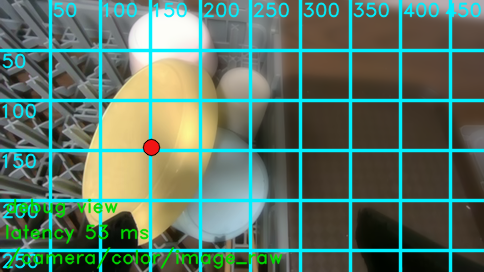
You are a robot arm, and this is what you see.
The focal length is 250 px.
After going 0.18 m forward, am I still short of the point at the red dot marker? nope
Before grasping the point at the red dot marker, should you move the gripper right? nope
